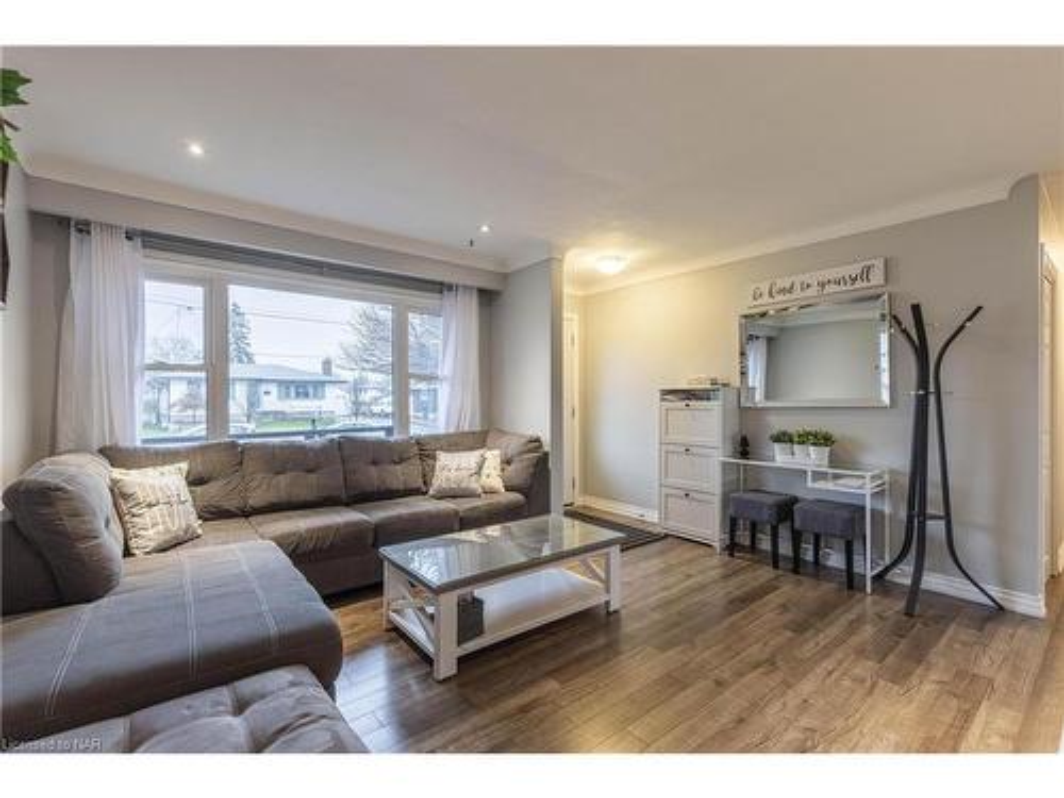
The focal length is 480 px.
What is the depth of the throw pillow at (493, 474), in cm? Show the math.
Edges: (488, 449), (493, 494)
Physical size ≈ 33.7 cm
Apparent size = √((493 − 488)² + (494 − 449)²) = 45 px
Depth = focal length × physical size / apparent size = 480 × 33.7 / 45 = 359.5 cm
